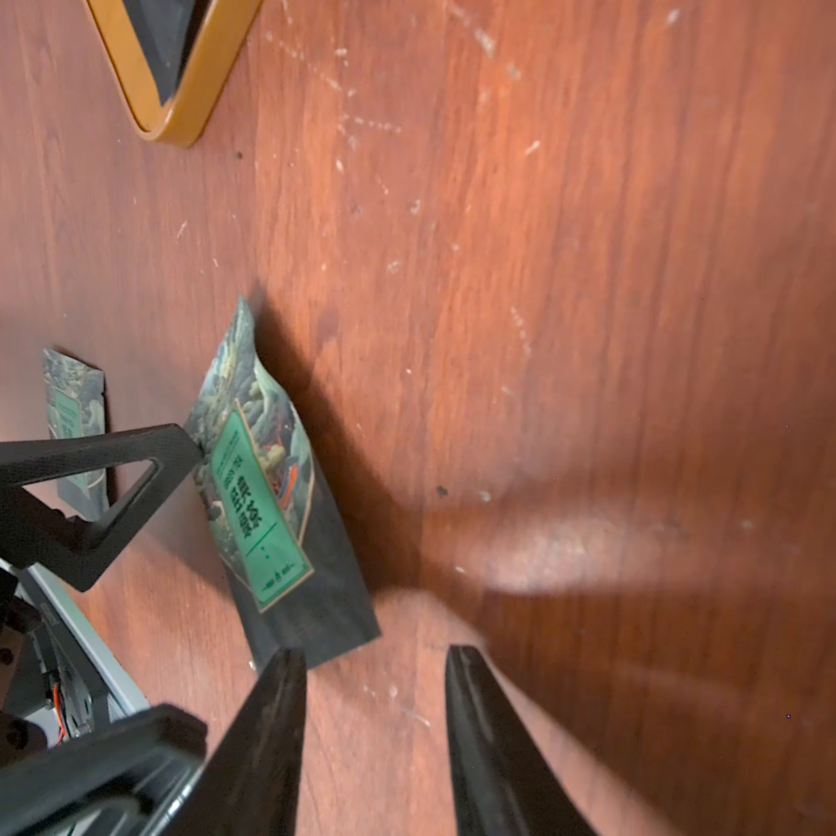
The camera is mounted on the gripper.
To reach the green-labelled black-edged tea sachet at pixel <277, 527>, the hand has to go left.
In the wrist view, the vertical jog that puts the tool tip in line with the green-labelled black-edged tea sachet at pixel <277, 527> is 0.4 cm up.
Measured along the approach axis, the fingertips are short of the green-labelled black-edged tea sachet at pixel <277, 527> by 3.9 cm.
